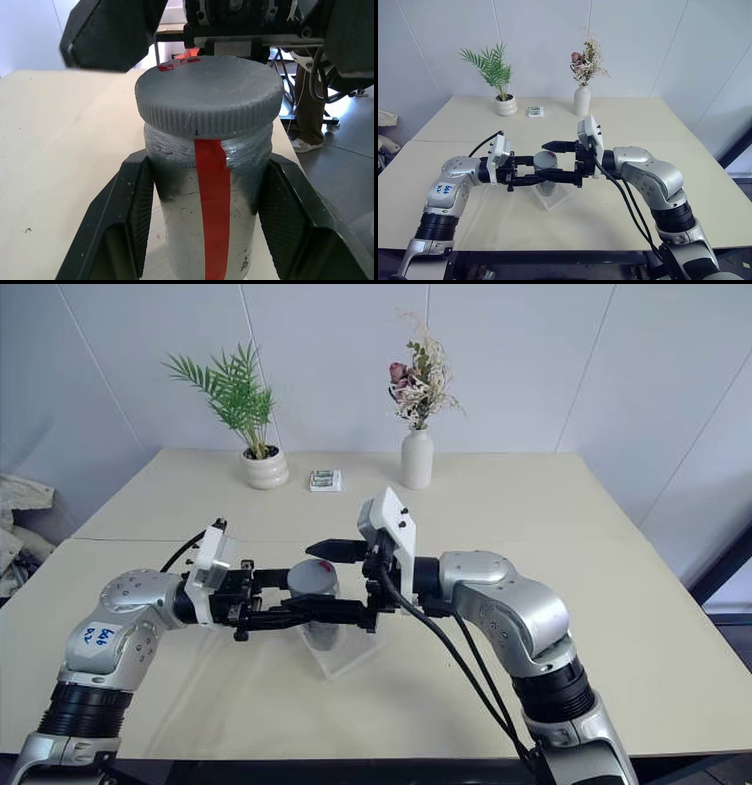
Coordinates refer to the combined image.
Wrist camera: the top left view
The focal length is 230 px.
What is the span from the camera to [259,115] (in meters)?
0.062

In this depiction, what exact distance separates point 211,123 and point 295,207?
0.107 feet

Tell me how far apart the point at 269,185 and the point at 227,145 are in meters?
0.028

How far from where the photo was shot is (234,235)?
0.084 metres

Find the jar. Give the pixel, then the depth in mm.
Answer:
(206, 233), 81 mm

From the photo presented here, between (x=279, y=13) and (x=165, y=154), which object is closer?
(x=165, y=154)

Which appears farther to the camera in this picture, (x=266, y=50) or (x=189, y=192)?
(x=266, y=50)

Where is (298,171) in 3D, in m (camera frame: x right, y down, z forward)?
(0.035, 0.010, 0.073)

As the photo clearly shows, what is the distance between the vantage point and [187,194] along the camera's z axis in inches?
2.92

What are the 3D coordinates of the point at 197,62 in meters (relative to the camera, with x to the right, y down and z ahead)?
(0.004, -0.030, 0.088)

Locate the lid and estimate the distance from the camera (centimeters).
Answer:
(206,93), 6.5 centimeters

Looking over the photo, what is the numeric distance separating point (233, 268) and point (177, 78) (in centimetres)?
7.8

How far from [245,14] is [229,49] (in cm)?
1.8

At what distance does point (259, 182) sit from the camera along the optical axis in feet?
0.257

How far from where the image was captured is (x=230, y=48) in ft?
0.408

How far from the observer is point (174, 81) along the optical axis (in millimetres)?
74

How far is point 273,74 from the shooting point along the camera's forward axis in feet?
0.243

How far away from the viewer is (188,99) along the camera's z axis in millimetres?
63
